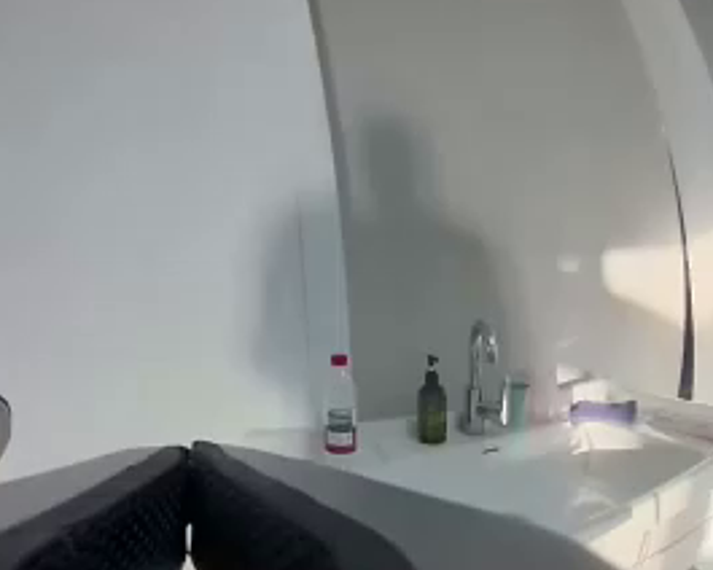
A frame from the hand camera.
<question>Locate a green bottle with one point.</question>
<answer>(429, 404)</answer>
<question>camera to the spot at pixel (248, 229) distance pls
Answer in a sentence.</question>
<answer>The depth is 0.923 metres.</answer>
<question>Okay, the tap versus the spot at pixel (421, 36): which one's closer to the camera? Tell me briefly.</question>
<answer>Should be the tap.</answer>
